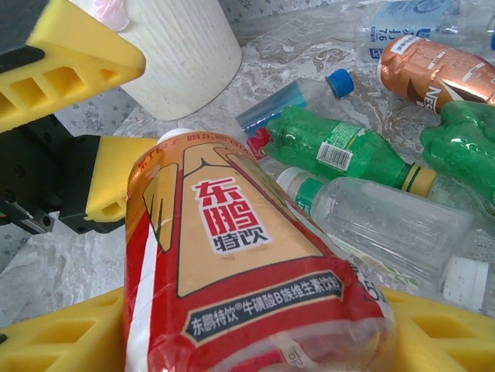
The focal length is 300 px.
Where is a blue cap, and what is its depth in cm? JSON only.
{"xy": [341, 83], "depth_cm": 34.6}
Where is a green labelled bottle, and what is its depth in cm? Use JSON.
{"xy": [332, 149], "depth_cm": 27.2}
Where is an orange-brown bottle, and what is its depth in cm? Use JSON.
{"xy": [431, 74], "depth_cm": 27.3}
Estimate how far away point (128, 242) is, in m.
0.082
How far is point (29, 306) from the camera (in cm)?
45.9
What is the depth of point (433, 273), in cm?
19.3
